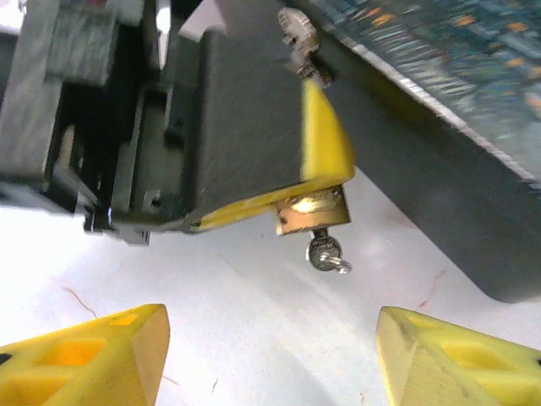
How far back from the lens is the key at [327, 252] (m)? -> I'd estimate 0.128 m.
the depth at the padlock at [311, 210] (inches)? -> The camera is 4.9 in from the padlock at [311, 210].
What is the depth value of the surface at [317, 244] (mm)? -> It's roughly 129 mm from the lens.
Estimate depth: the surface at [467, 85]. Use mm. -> I'd estimate 88 mm.
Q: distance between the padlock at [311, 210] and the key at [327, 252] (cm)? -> Roughly 1.8 cm in a straight line.
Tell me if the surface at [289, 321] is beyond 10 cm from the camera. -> Yes
